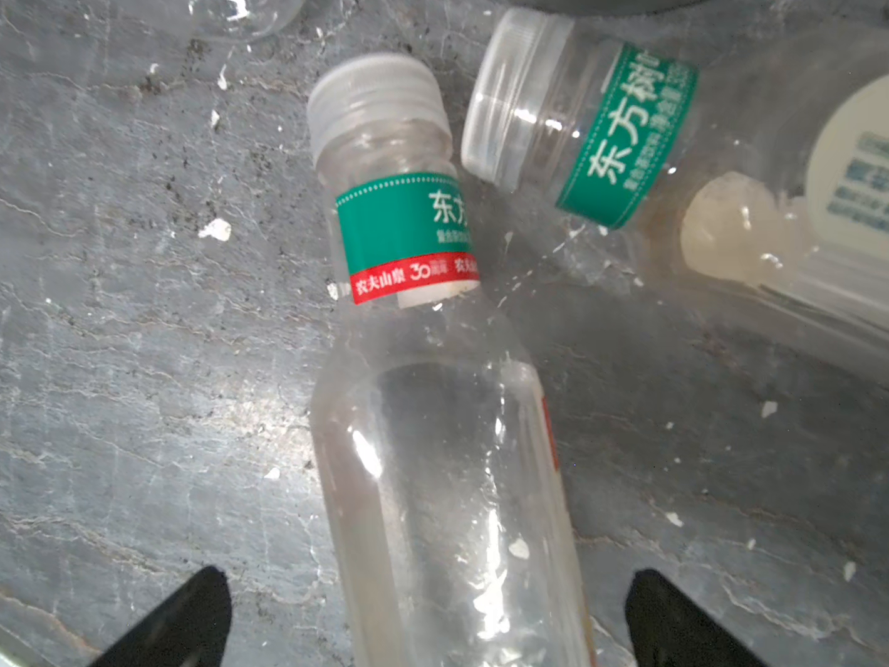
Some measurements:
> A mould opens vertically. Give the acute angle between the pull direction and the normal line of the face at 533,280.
0 deg
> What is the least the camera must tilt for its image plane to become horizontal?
5 deg
